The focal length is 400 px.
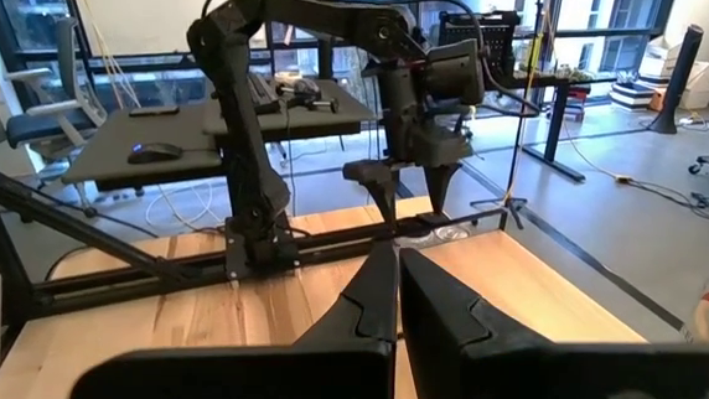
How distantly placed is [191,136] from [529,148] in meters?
3.020

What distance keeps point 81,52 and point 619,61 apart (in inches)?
195.72

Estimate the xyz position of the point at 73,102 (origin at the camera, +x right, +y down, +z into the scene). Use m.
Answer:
(-1.704, -0.591, 2.470)

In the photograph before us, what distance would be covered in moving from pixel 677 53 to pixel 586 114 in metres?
0.972

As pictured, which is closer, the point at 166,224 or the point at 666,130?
the point at 166,224

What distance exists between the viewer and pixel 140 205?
2714mm

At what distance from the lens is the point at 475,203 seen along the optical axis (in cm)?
263.2

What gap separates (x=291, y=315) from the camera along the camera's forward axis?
0.633 meters

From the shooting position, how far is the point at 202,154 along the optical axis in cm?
105.8

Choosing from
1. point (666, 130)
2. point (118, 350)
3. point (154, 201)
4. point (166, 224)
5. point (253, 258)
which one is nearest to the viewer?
point (118, 350)

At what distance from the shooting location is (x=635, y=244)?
7.237ft

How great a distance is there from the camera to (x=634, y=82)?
4085 millimetres

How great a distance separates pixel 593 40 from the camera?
156.63 inches

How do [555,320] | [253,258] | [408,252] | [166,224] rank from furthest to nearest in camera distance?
[166,224]
[253,258]
[555,320]
[408,252]

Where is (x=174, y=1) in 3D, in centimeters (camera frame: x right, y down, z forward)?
(-129.7, -142.4, 289.3)

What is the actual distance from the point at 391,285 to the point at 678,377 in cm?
4.9

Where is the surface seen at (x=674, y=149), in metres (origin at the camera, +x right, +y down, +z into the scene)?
(2.799, -0.437, 3.374)

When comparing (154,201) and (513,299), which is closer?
(513,299)

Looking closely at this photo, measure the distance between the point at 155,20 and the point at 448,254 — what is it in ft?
10.413

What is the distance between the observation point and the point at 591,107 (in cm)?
446.7

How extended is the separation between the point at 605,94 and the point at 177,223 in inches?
173.71

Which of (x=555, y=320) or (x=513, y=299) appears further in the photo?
(x=513, y=299)

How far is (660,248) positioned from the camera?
2176mm
